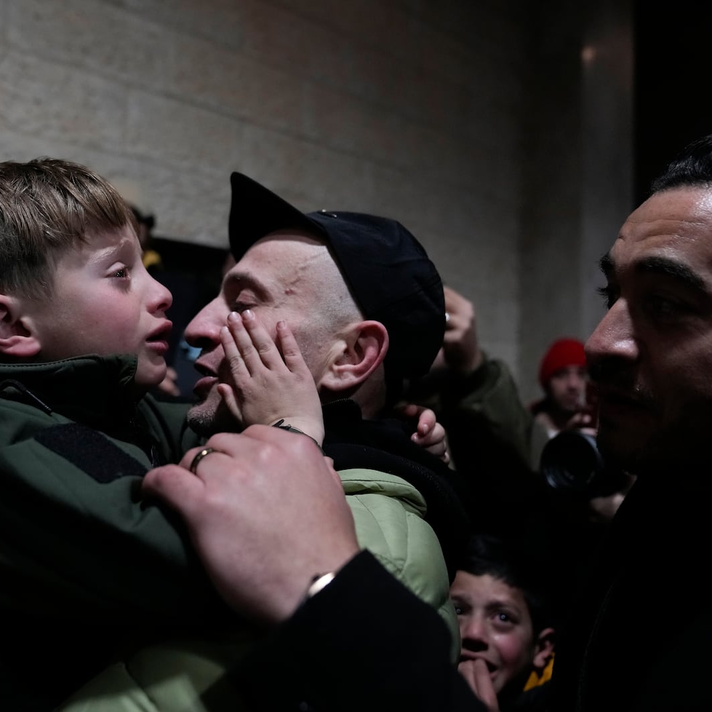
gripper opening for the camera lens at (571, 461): 0.08 m
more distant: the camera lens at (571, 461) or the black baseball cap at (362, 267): The camera lens
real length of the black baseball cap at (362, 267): 0.29 m
